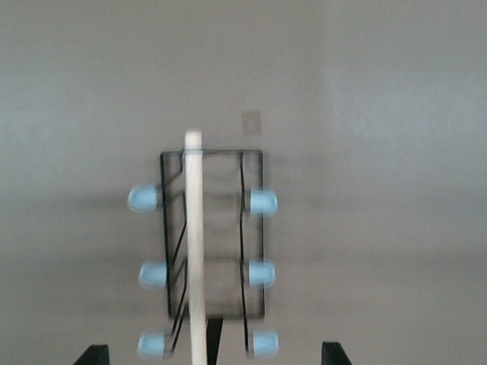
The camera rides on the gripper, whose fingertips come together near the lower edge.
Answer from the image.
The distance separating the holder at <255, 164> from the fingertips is 32.7 cm.
